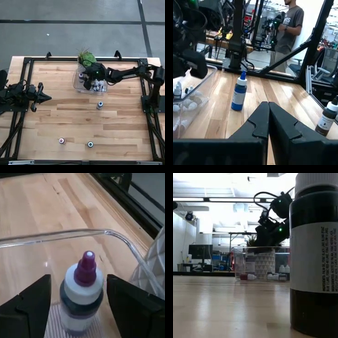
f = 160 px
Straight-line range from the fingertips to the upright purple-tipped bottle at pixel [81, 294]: 1.1 centimetres.
